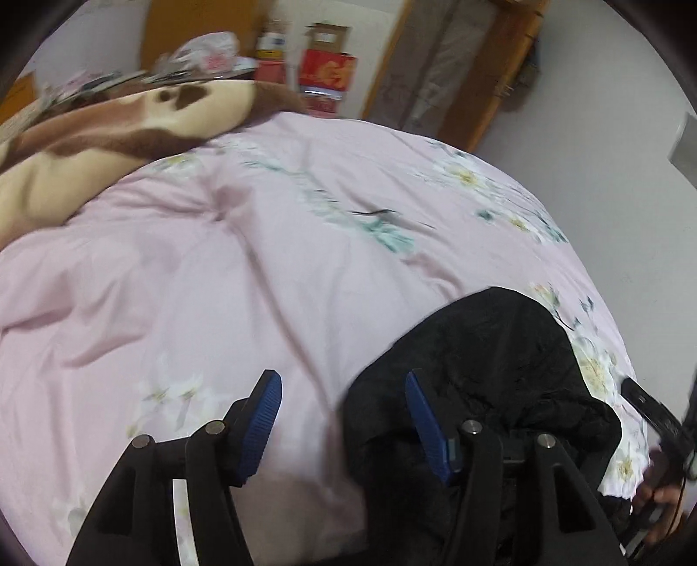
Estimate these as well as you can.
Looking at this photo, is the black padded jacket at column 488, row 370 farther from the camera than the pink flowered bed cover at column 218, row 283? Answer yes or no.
no
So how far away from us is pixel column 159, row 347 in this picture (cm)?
17.6 cm, roughly.
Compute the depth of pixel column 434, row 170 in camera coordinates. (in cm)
It's 55.6 cm away.
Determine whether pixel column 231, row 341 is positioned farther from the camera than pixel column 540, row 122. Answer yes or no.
no
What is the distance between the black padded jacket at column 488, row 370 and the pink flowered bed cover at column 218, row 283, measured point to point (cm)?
Close to 25.3 cm.
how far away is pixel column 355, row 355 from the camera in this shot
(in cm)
It's 21.6 cm away.
